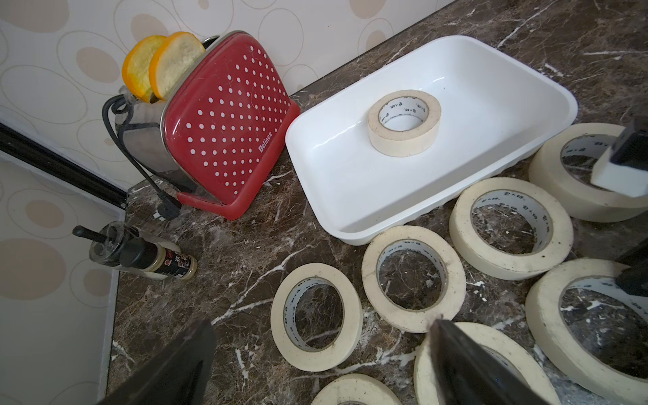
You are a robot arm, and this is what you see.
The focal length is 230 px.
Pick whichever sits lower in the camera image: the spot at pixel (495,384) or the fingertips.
the spot at pixel (495,384)
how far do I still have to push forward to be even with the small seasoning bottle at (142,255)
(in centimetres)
19.0
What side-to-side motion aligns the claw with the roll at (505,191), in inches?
right: 9.1
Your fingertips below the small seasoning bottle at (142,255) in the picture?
yes
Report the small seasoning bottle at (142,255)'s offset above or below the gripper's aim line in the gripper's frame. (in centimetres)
down: 11.8
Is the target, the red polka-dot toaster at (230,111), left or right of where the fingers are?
left
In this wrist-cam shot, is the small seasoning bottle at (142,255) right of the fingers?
no
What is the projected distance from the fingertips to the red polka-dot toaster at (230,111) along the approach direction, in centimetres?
30.6
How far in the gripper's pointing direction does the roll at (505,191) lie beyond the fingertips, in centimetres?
19.9
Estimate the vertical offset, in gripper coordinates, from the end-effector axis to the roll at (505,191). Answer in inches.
down: 1.2
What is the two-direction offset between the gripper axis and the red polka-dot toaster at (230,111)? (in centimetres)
left: 13.9, up: 4.7
